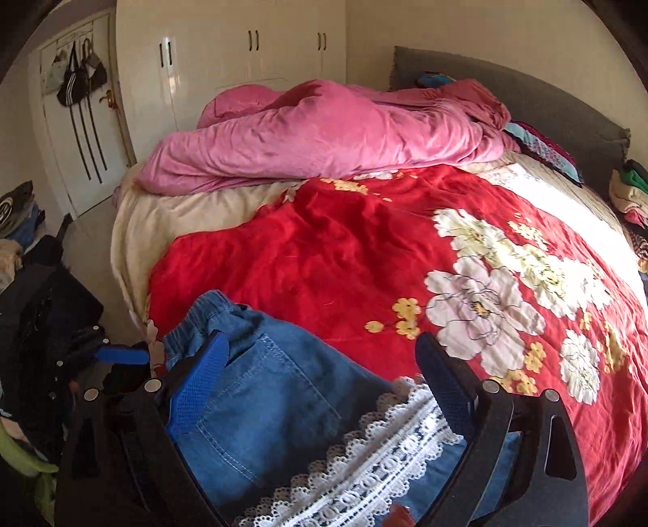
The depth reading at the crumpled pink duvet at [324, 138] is 17 in.
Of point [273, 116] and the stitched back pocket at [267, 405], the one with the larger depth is point [273, 116].
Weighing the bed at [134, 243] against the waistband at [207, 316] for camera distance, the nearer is the waistband.
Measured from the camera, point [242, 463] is 6 in away.
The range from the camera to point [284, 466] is 6 in.
